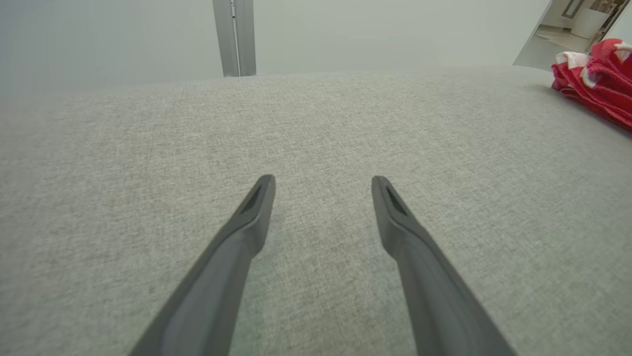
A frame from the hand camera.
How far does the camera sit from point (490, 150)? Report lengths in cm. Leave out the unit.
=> 18.3
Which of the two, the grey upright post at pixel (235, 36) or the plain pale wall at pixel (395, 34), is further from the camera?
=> plain pale wall
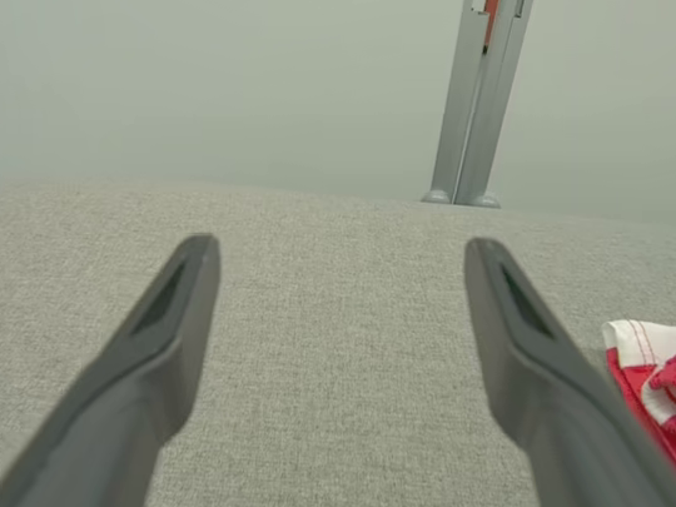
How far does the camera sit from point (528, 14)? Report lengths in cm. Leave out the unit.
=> 68.1
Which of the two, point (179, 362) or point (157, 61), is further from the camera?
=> point (157, 61)
